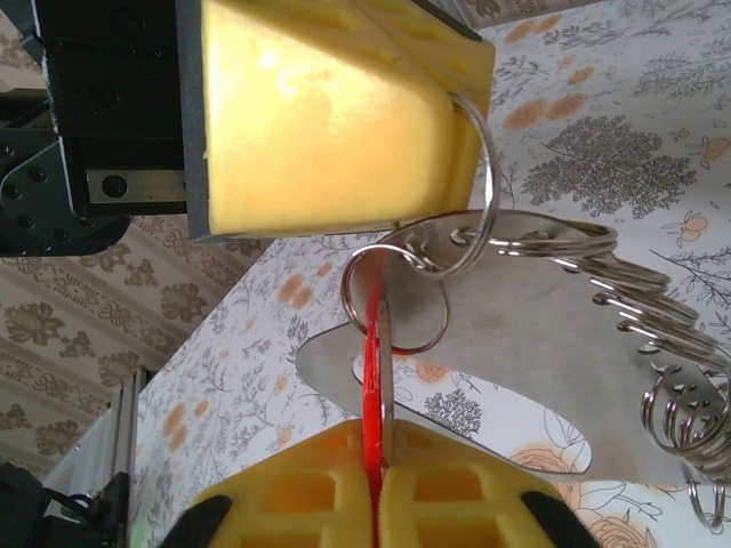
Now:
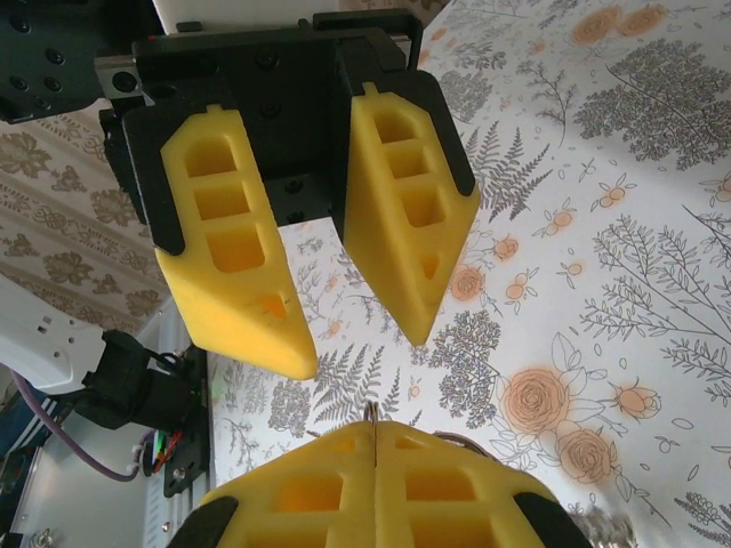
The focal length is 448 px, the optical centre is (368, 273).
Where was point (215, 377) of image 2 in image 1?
[137, 519]
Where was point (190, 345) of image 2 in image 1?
[109, 482]
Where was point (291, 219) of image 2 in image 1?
moved
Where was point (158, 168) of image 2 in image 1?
moved
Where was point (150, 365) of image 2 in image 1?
[49, 512]
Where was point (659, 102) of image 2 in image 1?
[600, 165]
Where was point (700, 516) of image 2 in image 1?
out of view
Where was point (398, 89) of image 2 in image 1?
moved
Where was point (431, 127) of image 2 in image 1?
moved
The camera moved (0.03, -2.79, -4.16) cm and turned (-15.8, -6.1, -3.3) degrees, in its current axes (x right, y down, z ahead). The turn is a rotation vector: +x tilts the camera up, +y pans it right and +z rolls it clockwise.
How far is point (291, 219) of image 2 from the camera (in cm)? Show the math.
In image 1: it moved, so can't triangulate
Depth ≈ 16.7 cm
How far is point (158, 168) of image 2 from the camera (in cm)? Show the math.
In image 1: it moved, so can't triangulate
Depth ≈ 9.9 cm
